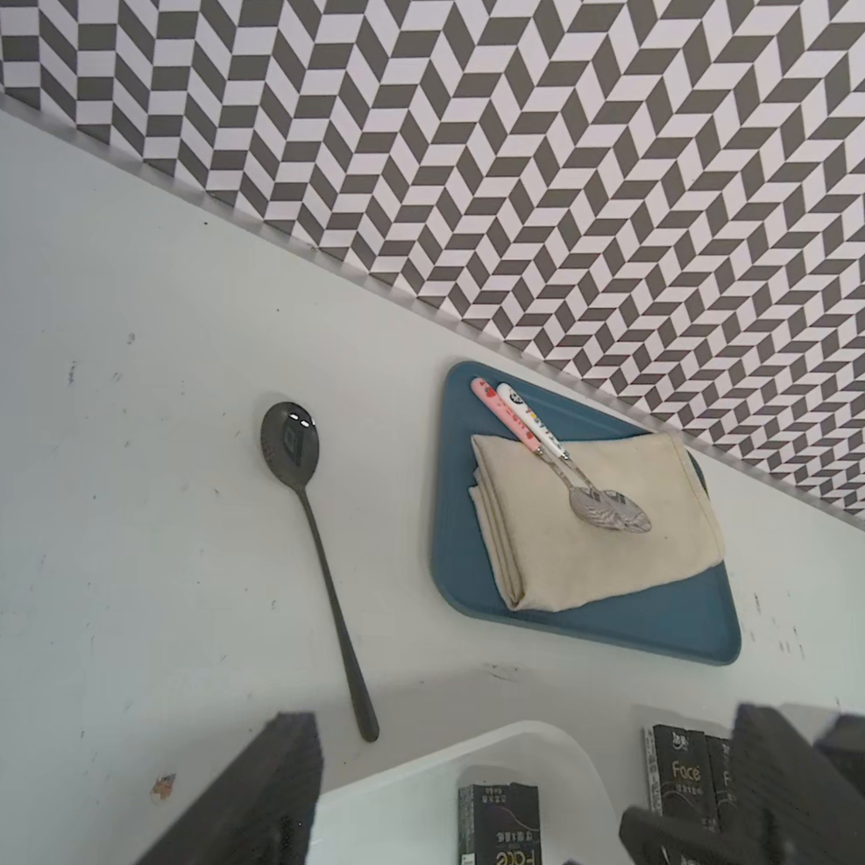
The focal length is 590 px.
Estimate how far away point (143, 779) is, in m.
0.288
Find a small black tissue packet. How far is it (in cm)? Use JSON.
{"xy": [497, 807], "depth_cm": 34.6}
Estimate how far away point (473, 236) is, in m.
0.530
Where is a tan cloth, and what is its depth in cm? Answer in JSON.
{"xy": [562, 563], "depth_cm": 46.6}
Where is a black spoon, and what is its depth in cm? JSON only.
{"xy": [287, 424], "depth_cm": 41.4}
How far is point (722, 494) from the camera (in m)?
0.686
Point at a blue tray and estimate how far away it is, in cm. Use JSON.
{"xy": [678, 618], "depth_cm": 52.6}
